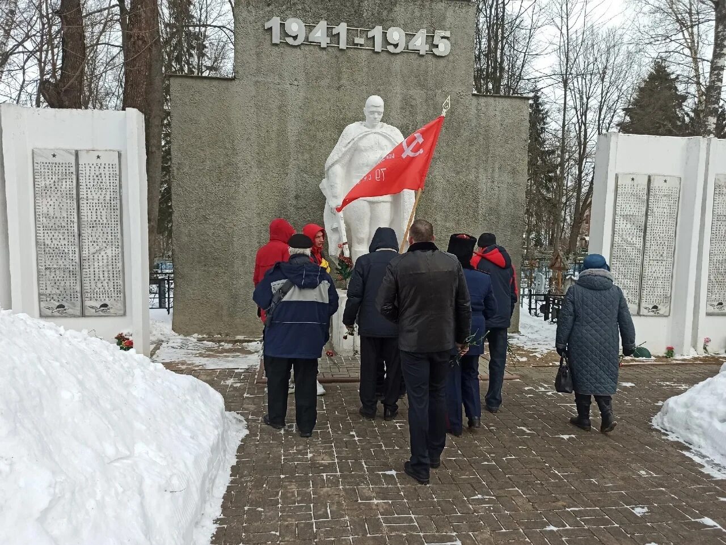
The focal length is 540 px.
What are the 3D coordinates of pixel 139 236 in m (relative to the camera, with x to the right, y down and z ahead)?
(-2.99, -0.49, 7.23)

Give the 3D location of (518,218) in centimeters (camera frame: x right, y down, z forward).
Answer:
(289, -102, 1006)

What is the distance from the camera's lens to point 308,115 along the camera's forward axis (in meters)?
9.45

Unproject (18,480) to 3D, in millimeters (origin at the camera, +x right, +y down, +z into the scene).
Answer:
(-1472, 890, 2307)

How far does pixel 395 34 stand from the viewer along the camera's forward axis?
944 cm

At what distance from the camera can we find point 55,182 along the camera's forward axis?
7051 millimetres

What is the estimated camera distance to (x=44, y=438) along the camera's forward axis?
8.60ft

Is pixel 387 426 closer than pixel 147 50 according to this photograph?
Yes

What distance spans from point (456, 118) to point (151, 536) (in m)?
8.67

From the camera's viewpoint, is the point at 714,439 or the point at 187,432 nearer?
the point at 187,432

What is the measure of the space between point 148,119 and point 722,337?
38.6 feet

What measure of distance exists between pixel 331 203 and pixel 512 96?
4.17m

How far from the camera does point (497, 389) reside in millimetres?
5582

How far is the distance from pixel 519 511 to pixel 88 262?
243 inches

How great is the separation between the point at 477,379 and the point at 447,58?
678 cm

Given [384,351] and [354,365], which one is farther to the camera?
[354,365]

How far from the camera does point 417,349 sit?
12.5 ft

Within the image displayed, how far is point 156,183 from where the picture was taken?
12133mm

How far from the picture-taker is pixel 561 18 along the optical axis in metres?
20.8

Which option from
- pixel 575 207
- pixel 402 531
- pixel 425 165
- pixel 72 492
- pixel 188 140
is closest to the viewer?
pixel 72 492

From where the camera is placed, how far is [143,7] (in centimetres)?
992

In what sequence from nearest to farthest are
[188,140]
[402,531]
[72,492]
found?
[72,492] < [402,531] < [188,140]

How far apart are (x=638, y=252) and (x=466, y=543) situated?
661cm
